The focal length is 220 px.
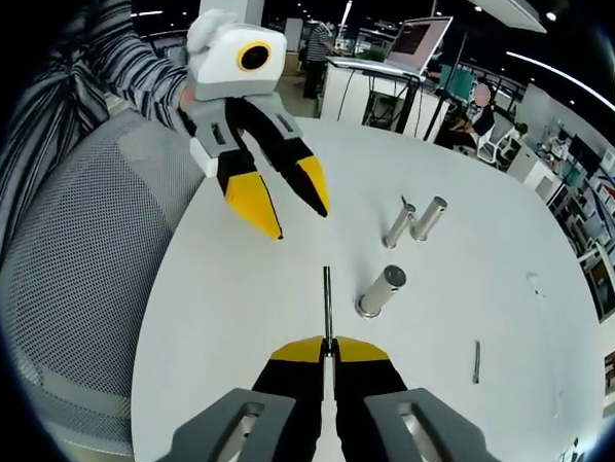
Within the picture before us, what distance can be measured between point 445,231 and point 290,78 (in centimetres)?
513.1

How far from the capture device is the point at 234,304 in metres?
0.19

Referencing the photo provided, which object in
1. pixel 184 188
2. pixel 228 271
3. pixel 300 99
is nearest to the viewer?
pixel 228 271

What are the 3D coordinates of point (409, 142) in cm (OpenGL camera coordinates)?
(25.9, 23.1, -48.2)

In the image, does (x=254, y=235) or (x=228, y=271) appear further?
(x=254, y=235)

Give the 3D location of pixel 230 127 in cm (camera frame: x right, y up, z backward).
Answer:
(-5.9, 7.9, -14.5)

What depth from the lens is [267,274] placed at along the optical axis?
21.2 centimetres

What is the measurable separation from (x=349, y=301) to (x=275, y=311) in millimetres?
71

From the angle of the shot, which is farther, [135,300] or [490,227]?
[490,227]

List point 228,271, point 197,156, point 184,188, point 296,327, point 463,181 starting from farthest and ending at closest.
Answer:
point 463,181, point 184,188, point 228,271, point 296,327, point 197,156

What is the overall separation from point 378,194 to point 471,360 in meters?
0.26

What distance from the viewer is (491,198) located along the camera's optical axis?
0.38m

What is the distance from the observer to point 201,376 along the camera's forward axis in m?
0.14

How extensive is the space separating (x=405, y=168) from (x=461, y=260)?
0.22m

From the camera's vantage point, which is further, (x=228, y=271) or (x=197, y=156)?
(x=228, y=271)

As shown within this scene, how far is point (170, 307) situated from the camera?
17.4cm

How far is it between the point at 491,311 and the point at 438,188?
0.807 ft

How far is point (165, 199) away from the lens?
0.845 feet

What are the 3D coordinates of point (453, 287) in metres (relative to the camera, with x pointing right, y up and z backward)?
(0.178, -0.068, -0.217)

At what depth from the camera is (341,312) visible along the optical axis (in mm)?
192

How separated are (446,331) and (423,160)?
384 millimetres

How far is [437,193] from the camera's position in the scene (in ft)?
1.12

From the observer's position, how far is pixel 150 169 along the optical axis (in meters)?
0.23
